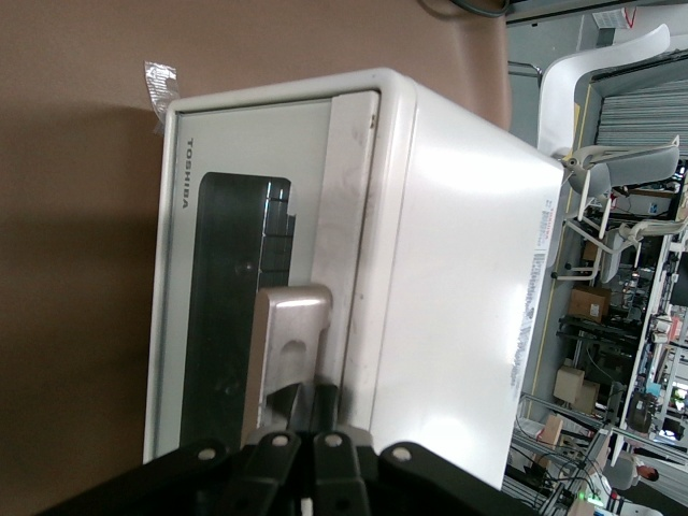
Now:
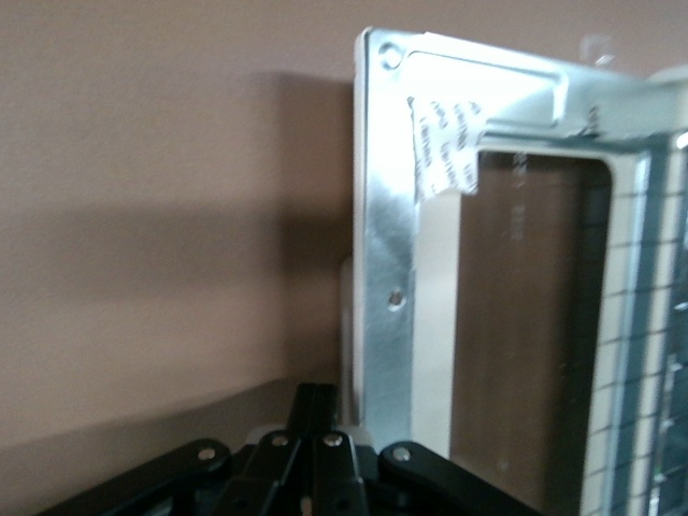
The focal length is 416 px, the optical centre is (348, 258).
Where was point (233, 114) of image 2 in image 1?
out of view
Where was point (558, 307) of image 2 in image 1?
[124, 281]
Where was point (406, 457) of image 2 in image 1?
on the gripper
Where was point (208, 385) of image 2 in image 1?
out of view
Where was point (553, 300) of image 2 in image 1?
[117, 274]
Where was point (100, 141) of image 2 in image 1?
out of view
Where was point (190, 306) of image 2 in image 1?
out of view
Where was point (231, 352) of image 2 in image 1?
out of view
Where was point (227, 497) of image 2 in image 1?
on the gripper
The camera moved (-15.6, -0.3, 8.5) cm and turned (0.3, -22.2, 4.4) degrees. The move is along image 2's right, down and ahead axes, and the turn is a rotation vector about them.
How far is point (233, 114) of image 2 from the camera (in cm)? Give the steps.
In image 1: out of view, so can't triangulate
Depth ≈ 14.7 cm
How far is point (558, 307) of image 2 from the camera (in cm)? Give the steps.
In image 1: (124, 281)
Lens distortion: small
Corrected for the turn = (124, 281) rotated by (-0.3, 22.2, -4.4) degrees = (305, 290)
Parallax in x = 305 - 558 = -253 px
Pixels from centre = 305 - 348 = -43 px
Depth = (focal length · move right - pixels from centre · move ahead) / parallax = (416 · (-15.6) - (-43) · 8.5) / (-253) = (-6489.6 - (-365.5)) / (-253) = -6124.1 / (-253) = 24.2 cm
